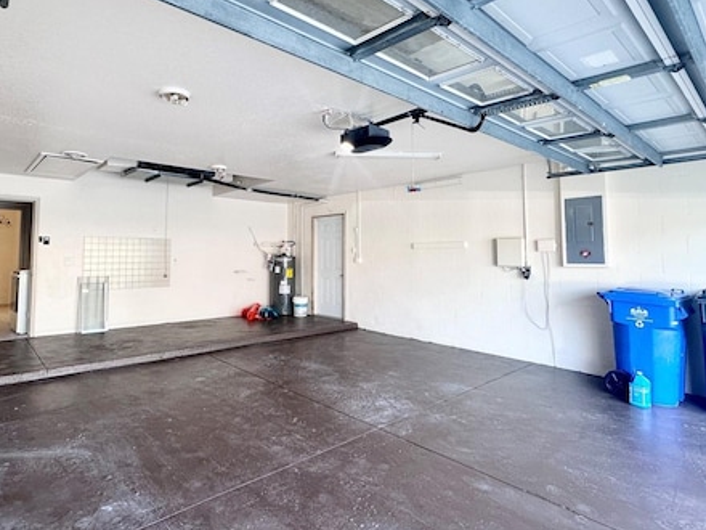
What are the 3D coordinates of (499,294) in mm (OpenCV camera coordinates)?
(1917, 359, 5723)

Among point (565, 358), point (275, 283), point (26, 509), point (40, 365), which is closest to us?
point (26, 509)

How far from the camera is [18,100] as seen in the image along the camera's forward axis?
9.35 feet

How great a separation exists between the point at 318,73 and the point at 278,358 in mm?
3818

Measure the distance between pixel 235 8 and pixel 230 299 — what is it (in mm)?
6886

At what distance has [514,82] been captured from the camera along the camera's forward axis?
2692 millimetres

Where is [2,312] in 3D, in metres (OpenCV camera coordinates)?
(-7.61, 1.00, 8.42)

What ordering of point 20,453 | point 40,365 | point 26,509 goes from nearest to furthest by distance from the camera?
point 26,509
point 20,453
point 40,365

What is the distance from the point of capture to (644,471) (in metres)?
2.90

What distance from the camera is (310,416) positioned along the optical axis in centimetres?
353

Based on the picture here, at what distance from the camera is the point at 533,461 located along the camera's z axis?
2957 mm

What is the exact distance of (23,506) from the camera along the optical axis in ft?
7.11

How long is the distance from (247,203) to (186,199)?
127 centimetres

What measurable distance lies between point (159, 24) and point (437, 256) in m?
5.07

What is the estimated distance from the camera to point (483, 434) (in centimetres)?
334

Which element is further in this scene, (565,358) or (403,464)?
(565,358)

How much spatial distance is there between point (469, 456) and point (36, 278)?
6.19 metres

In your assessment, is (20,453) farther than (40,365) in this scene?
No

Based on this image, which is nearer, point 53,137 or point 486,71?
point 486,71

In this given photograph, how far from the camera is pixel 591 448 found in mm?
3185

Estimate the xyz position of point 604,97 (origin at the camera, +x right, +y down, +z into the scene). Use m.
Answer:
(1.78, -1.22, 3.00)

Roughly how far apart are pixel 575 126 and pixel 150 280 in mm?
6562

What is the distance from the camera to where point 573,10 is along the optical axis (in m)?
1.92
